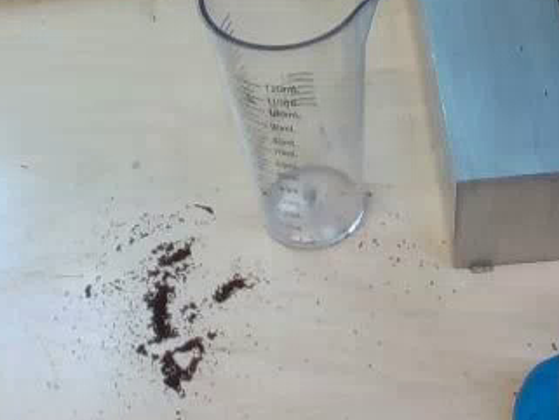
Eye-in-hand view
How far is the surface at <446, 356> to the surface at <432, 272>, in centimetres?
Straight line: 3.4 cm.
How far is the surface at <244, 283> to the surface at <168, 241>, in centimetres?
Straight line: 3.7 cm.
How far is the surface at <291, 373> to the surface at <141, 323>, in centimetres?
Straight line: 6.0 cm.
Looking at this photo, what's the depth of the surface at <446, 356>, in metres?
Maybe 0.367 m.
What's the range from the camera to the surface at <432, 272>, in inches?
Estimated at 15.3 in.
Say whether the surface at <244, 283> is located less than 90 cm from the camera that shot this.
yes
